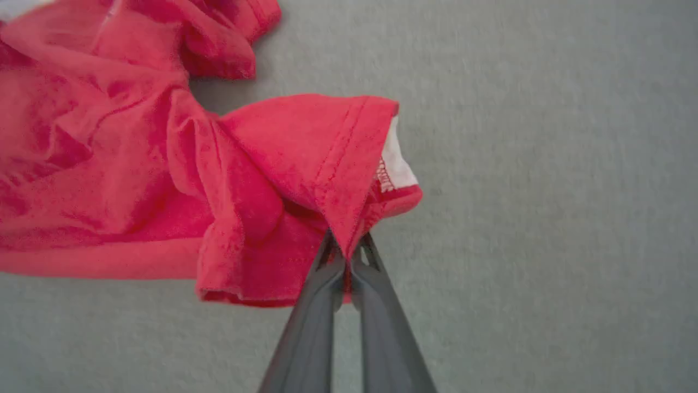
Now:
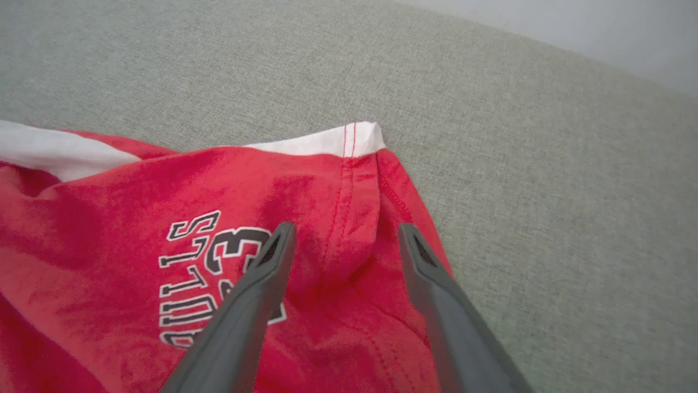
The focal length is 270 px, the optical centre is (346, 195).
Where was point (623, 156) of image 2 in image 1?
out of view
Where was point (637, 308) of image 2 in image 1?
[377, 24]
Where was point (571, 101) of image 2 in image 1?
out of view
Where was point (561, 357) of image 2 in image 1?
[324, 63]
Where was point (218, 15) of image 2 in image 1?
out of view
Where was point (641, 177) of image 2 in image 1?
out of view
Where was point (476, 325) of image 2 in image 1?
on the gripper
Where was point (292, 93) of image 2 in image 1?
out of view
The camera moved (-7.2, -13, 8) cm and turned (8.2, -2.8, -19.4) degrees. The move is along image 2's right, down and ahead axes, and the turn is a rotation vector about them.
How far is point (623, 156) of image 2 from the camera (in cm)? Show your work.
Match in image 1: out of view, so can't triangulate
Estimated depth ≈ 15.8 cm
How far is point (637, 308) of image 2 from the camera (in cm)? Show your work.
Match in image 1: (377, 24)
Lens distortion: too large to triangulate
Estimated depth ≈ 11.9 cm
